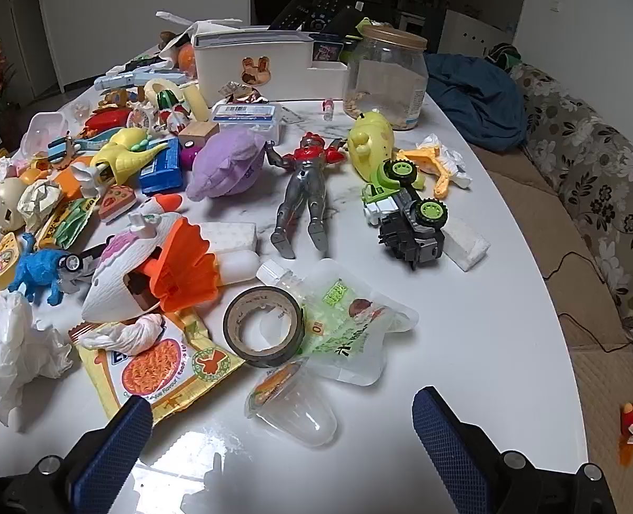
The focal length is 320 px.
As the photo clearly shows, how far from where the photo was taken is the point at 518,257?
0.975ft

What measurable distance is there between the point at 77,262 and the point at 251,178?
0.529ft

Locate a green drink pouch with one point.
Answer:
(348, 325)

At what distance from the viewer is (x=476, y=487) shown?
5.9cm

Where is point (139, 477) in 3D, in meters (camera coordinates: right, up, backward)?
(-0.103, -0.127, -0.135)

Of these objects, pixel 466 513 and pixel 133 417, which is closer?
pixel 466 513

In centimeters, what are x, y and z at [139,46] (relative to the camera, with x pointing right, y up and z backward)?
(-181.2, 243.5, -261.0)

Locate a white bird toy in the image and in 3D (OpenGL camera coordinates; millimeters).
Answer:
(153,268), at (-96, -4, -175)

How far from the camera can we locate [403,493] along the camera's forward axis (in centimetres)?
14.9

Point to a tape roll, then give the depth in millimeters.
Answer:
(264, 325), 215 millimeters

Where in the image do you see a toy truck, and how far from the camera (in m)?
(406,210), 0.251 m

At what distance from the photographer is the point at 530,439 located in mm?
174

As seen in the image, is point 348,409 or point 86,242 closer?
point 348,409

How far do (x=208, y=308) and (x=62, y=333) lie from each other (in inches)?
4.84

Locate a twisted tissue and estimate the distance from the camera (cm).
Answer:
(127, 336), 16.4 cm

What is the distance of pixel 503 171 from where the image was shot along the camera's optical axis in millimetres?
1200

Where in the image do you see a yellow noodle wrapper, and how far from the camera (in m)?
(164, 368), 0.164 m

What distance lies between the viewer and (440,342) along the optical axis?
0.726 feet

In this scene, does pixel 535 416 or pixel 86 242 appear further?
pixel 86 242

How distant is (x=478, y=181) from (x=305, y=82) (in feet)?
0.951

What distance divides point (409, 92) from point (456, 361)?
364mm

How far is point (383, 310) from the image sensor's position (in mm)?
202

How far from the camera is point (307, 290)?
0.235 meters
